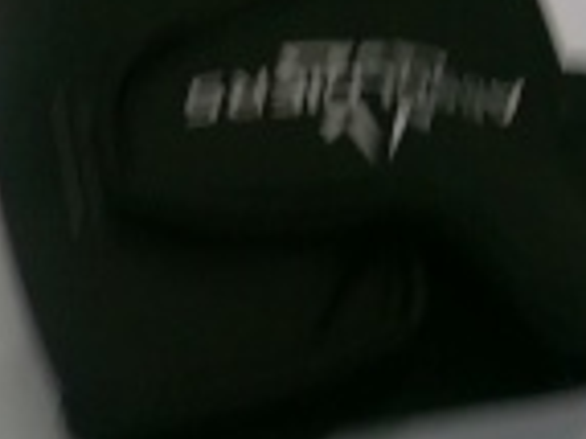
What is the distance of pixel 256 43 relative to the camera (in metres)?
0.133

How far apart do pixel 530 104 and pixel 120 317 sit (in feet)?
0.229

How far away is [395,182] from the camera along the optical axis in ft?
0.400

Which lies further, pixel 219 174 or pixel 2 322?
pixel 2 322

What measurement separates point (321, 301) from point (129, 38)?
0.049 m

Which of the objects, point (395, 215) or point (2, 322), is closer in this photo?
point (395, 215)

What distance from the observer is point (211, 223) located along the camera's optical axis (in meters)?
0.117

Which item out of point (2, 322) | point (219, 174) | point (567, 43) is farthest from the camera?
point (567, 43)

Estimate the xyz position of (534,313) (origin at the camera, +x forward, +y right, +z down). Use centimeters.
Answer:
(12.6, 3.1, 1.3)

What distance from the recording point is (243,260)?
120mm

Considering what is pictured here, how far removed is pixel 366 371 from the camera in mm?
123

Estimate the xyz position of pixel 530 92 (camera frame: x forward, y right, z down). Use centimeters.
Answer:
(14.4, 3.5, -1.9)

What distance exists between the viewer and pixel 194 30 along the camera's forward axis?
13.5 cm

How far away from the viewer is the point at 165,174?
11.9 cm

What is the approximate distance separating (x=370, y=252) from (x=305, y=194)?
0.013 metres

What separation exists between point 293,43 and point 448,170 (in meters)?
0.029

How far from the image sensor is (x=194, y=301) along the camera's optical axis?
0.116m

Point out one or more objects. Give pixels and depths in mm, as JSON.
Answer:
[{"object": "cuff", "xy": [280, 400], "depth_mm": 118}]
